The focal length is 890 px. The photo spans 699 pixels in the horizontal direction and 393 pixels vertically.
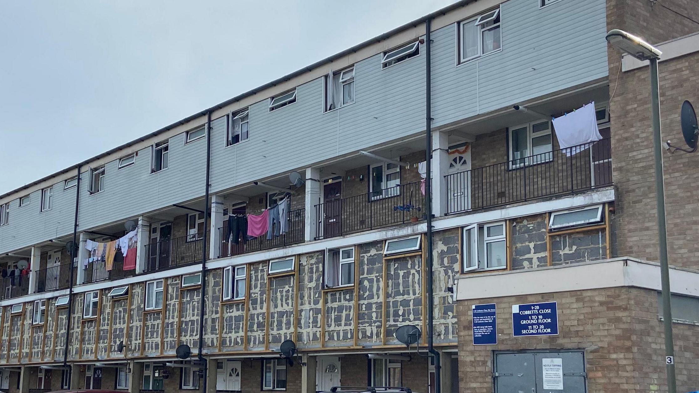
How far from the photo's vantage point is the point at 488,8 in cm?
1996

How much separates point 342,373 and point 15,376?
21.6 metres

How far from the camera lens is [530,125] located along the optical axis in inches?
791

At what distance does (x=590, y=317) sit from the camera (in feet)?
39.1

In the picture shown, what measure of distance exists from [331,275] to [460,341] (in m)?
8.57

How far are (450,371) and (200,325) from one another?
9.10 meters

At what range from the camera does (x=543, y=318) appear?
1246cm

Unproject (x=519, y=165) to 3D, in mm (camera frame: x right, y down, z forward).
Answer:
(3725, -684, 19970)

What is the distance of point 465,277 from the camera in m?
13.8

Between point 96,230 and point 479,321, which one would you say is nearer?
point 479,321

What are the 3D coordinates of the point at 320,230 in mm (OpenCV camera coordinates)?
(-771, 882, 23219)

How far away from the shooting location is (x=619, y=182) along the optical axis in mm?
17248

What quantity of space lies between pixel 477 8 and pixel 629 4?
3.57 metres

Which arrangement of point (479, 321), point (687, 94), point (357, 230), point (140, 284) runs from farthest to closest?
point (140, 284) > point (357, 230) > point (687, 94) > point (479, 321)

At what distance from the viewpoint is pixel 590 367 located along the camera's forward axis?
38.8ft

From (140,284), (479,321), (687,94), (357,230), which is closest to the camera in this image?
(479,321)

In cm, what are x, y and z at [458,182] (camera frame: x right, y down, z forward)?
(247, -32, 2064)

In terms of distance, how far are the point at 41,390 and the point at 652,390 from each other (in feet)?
97.1

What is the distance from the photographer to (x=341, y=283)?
21.6m

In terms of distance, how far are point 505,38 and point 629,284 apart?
9056 millimetres

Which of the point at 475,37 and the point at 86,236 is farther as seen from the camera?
the point at 86,236

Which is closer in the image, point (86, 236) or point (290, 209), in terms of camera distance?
point (290, 209)

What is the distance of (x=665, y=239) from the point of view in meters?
9.49
